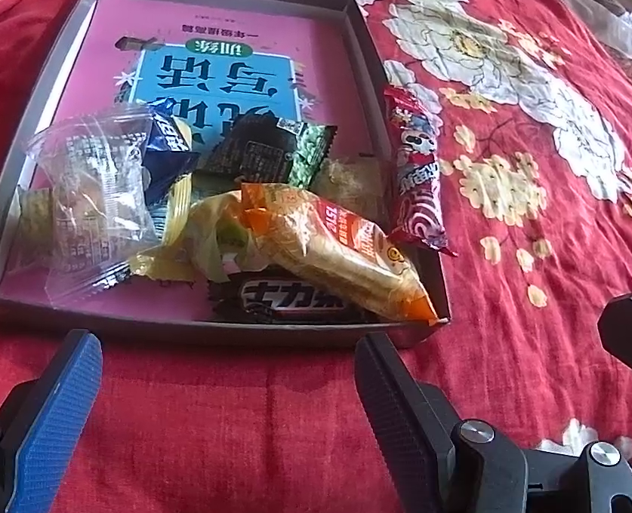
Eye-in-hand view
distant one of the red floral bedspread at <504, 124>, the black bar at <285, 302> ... red floral bedspread
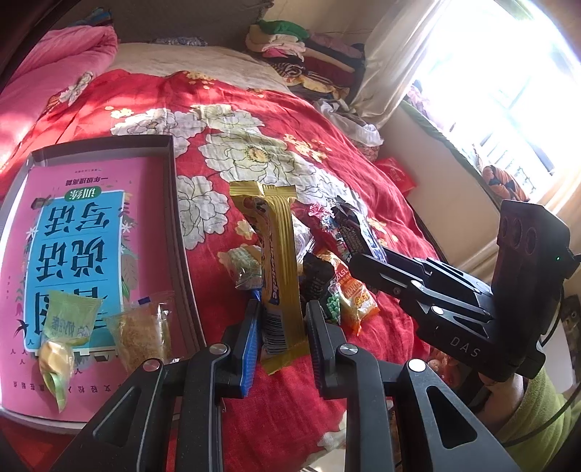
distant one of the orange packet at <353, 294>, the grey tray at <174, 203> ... orange packet
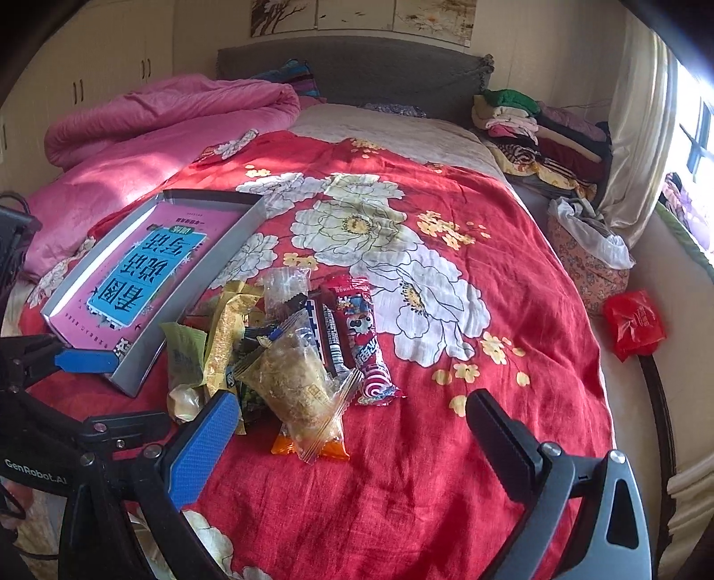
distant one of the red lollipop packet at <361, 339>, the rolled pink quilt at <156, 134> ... rolled pink quilt
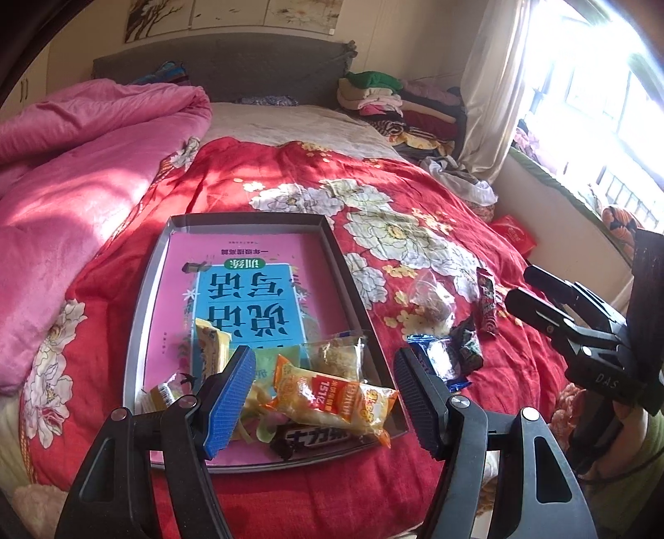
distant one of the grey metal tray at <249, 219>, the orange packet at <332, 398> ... grey metal tray
